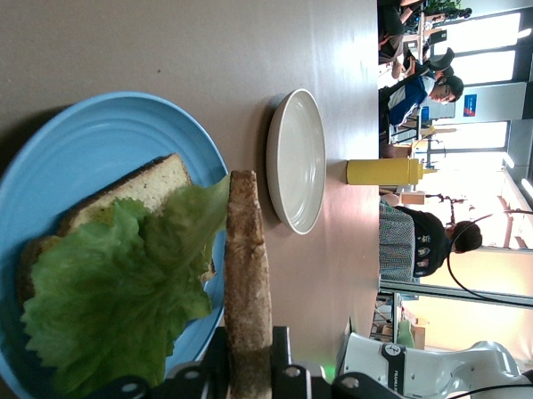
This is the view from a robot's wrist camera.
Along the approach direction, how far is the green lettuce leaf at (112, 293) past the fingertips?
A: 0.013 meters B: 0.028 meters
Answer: B: 0.028 meters
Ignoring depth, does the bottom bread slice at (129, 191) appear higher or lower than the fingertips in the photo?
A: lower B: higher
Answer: B: higher
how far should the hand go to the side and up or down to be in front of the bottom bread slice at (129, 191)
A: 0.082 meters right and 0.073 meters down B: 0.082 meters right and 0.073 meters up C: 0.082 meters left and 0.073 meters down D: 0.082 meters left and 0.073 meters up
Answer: D: 0.082 meters left and 0.073 meters up
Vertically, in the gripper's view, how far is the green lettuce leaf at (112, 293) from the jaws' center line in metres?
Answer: 0.017 meters up
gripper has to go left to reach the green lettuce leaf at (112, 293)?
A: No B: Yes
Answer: B: Yes
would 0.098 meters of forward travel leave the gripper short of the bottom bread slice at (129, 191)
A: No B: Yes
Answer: A: No
